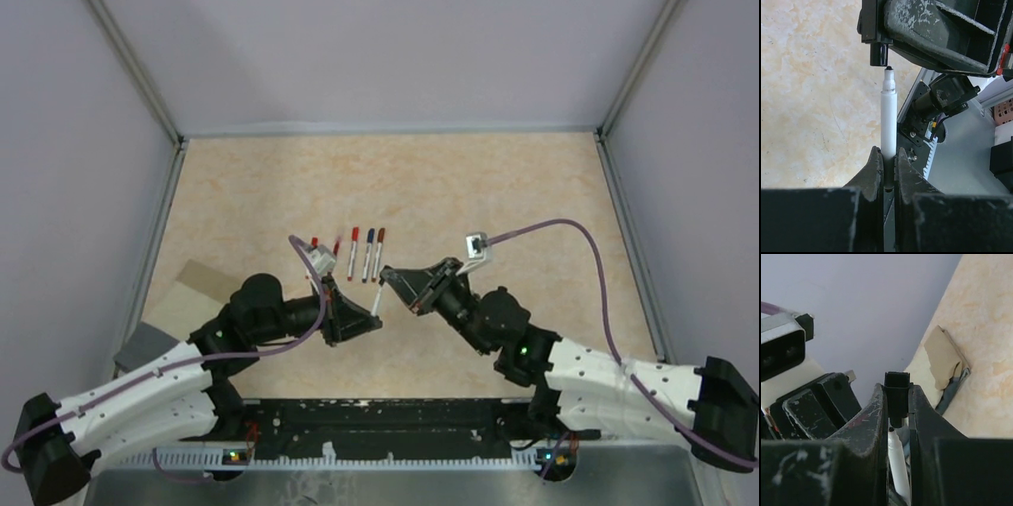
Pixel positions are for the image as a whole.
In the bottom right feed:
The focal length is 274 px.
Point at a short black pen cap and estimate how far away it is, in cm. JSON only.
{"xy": [896, 390], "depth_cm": 13.7}
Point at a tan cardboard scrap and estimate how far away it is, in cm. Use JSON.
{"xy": [943, 356], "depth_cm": 56.2}
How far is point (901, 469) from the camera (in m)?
0.169
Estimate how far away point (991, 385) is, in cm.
46.3
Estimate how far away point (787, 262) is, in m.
0.654
